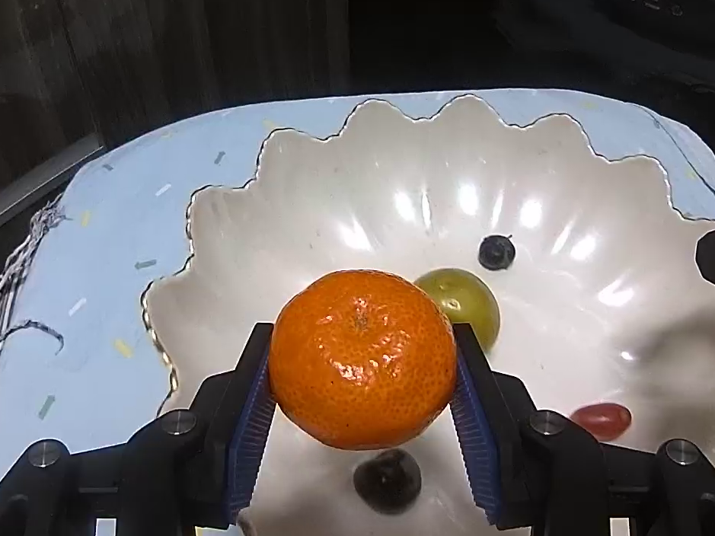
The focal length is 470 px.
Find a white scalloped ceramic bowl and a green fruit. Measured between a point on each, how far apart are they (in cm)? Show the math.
White scalloped ceramic bowl: pixel (610, 314), depth: about 23.1 cm
Green fruit: pixel (466, 301), depth: about 19.5 cm
Difference in the image plane: about 9.7 cm
Depth difference = 23.1 - 19.5 = 3.6 cm
Distance = sqrt(difference in the image plane^2 + depth difference^2) = sqrt(9.7^2 + 3.6^2) = 10.3 cm
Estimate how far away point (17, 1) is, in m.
0.33
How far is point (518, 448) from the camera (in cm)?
6.9
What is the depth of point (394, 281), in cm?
10.6
